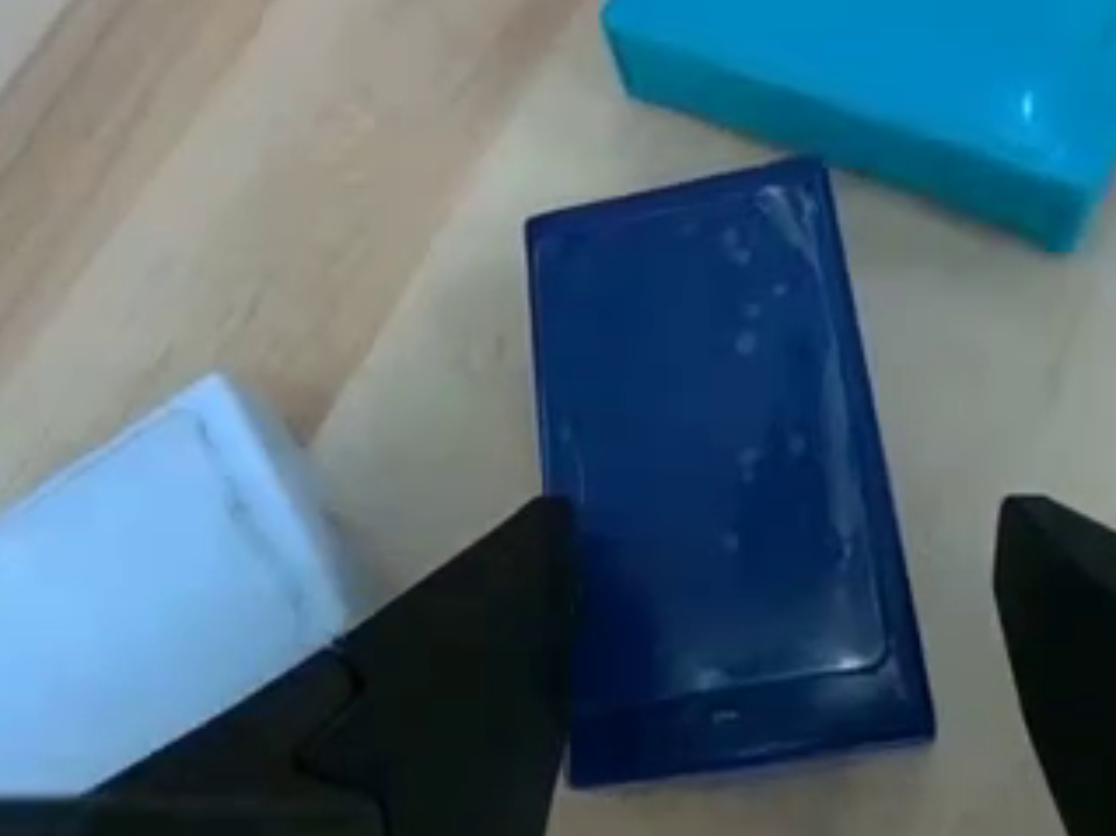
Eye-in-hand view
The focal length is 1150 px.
1. To bring the teal block at pixel [907, 29] to the white block at pixel [145, 589], is the motion to the right or to the left in the image?
left
2. The white block at pixel [145, 589] stays put; if you carried the dark blue block at pixel [746, 662] there, would you move it right or left across the image?
left
3. To land on the teal block at pixel [907, 29], should the white block at pixel [145, 589] move up or down on screen?
up
4. With fingers that open to 6.8 centimeters, is the dark blue block at pixel [746, 662] too wide for the gripper to close around it? True or false?
false
5. Judging by the image, which way, down or up, should the teal block at pixel [907, 29] go to reach the dark blue block at pixel [746, 662]?
down
